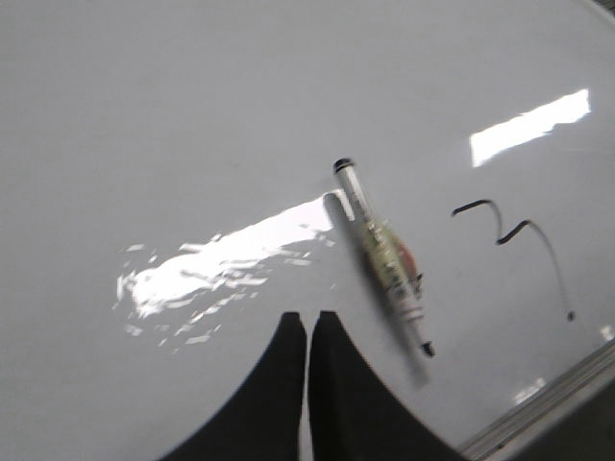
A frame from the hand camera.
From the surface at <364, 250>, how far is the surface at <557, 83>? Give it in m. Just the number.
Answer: 0.258
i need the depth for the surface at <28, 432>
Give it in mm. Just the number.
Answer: 218
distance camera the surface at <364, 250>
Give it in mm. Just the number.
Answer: 298
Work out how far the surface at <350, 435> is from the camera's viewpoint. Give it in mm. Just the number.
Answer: 67
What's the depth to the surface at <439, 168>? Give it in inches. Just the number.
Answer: 13.5
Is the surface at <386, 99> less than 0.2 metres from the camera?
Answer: no
